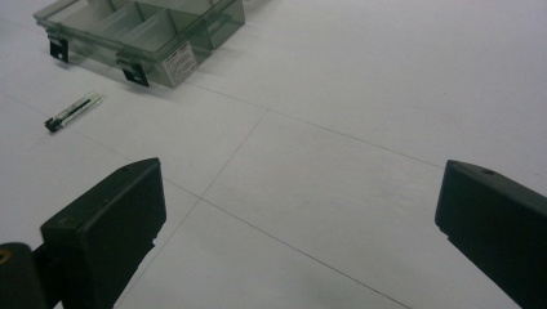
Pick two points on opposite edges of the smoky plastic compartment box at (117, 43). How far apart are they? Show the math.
True span ≈ 18.8 cm
Opposite edges: (50, 43), (221, 43)
Span in pixels = 221 − 50 = 171 px
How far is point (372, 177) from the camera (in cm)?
19.1
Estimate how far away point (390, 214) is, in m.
0.175
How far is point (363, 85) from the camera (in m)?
0.243
